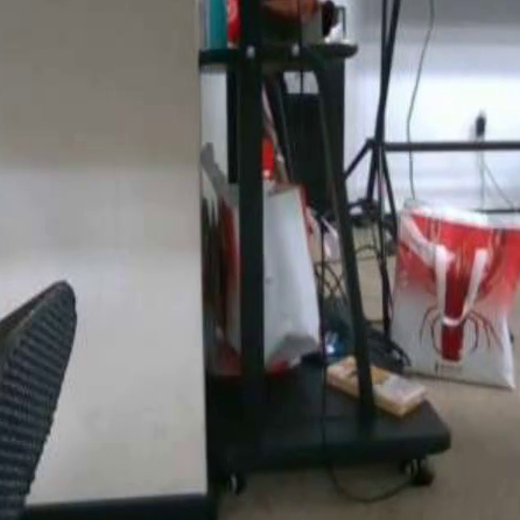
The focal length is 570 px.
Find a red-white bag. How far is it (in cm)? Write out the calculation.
Location: (459, 297)
Opposite edges: (394, 288), (514, 301)
Size in the image = √((514 - 394)² + (301 - 288)²) = 121 px
Actual size ≈ 26.3 cm
Distance from the camera = focal length × actual size / size in the image = 570 × 26.3 / 121 = 123.9 cm
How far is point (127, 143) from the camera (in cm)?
79.0
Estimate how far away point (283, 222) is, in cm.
107.2
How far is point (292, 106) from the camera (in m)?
2.807
